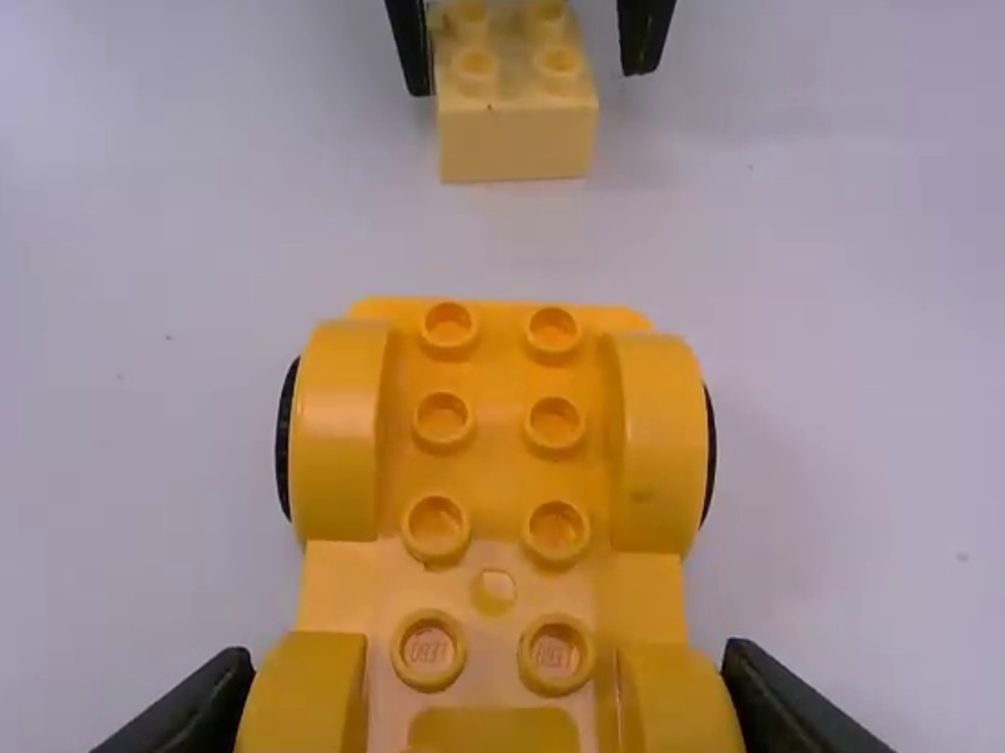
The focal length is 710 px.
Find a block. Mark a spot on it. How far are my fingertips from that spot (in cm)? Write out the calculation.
Where the fingertips would meet: at (490, 686), depth ≈ 9.5 cm
Block: at (516, 98), depth ≈ 14.0 cm
Ahead = object depth - fingertip depth = 14.0 - 9.5 = 4.5 cm
Right of the fingertips ≈ 0.5 cm
Down from the fingertips ≈ -10.0 cm
Total distance = √(ahead² + right² + down²) = √(4.5² + 0.5² + (-10.0)²) = 11.0 cm
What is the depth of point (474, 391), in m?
0.11
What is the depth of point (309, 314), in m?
0.14
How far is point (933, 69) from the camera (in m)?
0.18
